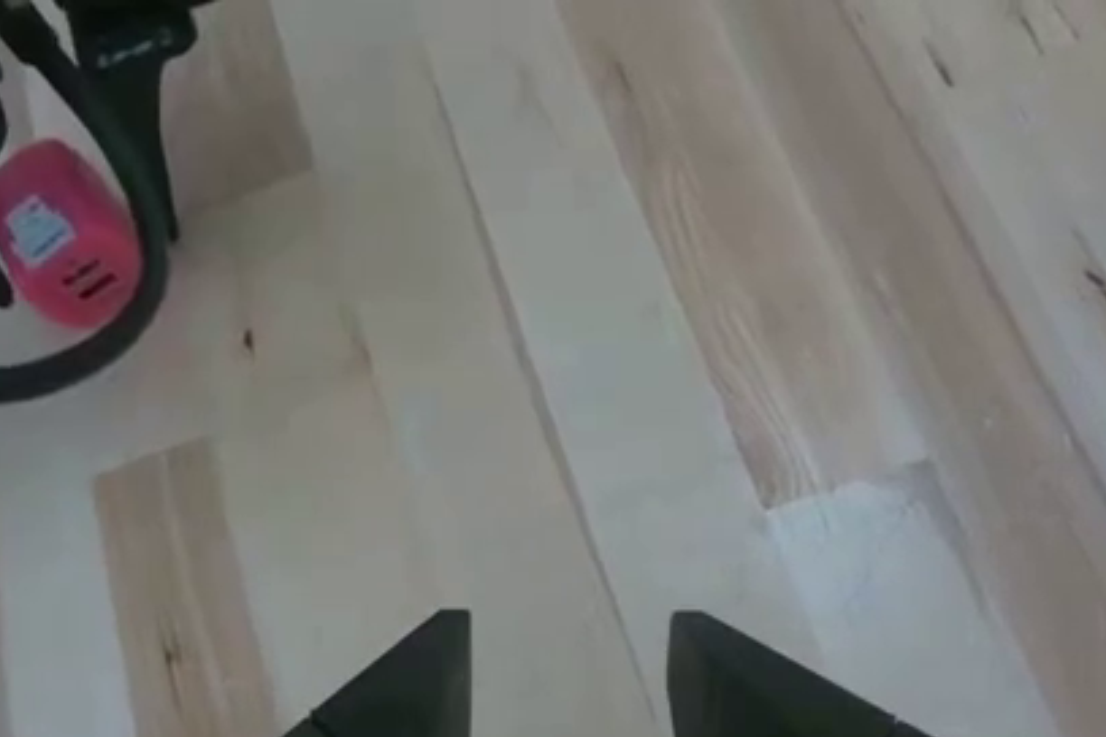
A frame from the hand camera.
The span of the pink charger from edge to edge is 3.6 cm.
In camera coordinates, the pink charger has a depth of 24.5 cm.
